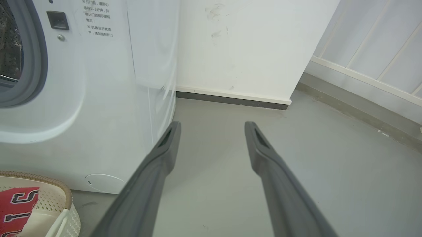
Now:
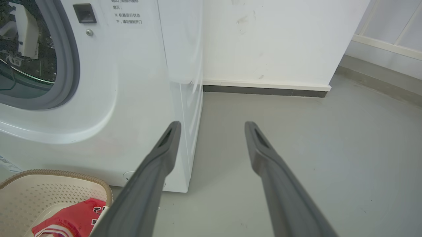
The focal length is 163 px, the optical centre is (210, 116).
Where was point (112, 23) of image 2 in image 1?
[84, 33]
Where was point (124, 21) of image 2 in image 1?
[95, 32]
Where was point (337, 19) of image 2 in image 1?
[298, 43]
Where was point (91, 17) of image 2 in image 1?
[63, 24]
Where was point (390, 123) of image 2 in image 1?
[338, 135]
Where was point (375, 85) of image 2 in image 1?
[329, 101]
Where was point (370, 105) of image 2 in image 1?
[323, 119]
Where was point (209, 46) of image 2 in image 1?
[184, 54]
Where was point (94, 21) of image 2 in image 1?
[66, 28]
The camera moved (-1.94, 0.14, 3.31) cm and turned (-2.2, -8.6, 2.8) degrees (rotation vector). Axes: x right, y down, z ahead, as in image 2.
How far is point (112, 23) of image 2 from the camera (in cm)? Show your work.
Match in image 1: (84, 33)
Lens distortion: small
Without the rotation = (84, 33) rotated by (2.2, 8.6, -2.8) degrees = (114, 39)
Parallax in y = 39 - 23 = 16 px
Pixels from centre = 39 - 116 = -77 px
Depth = (focal length × move down - pixels from centre × move ahead) / parallax = (163 × 0.14 - (-77) × 3.31) / 16 = (22.82 - (-254.87)) / 16 = 277.69 / 16 = 17.4 cm
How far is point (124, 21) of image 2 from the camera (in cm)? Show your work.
Match in image 1: (95, 32)
Lens distortion: small
Without the rotation = (95, 32) rotated by (2.2, 8.6, -2.8) degrees = (123, 37)
Parallax in y = 37 - 21 = 16 px
Pixels from centre = 37 - 116 = -79 px
Depth = (focal length × move down - pixels from centre × move ahead) / parallax = (163 × 0.14 - (-79) × 3.31) / 16 = (22.82 - (-261.49)) / 16 = 284.31 / 16 = 17.8 cm
